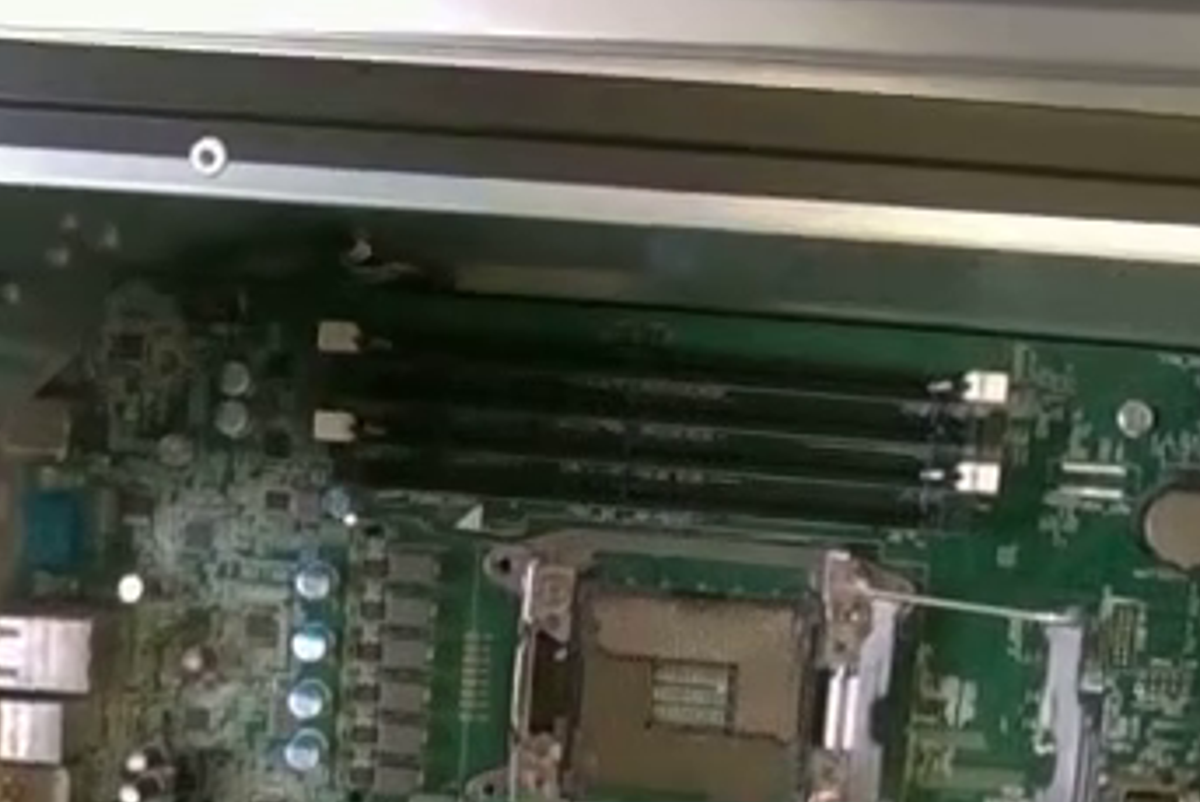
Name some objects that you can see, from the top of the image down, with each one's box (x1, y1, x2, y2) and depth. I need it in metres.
1. black RAM slot: [318, 298, 1001, 410], 0.332 m
2. black RAM slot: [318, 357, 1004, 445], 0.325 m
3. black RAM slot: [332, 392, 980, 487], 0.332 m
4. black RAM slot: [332, 452, 962, 529], 0.329 m

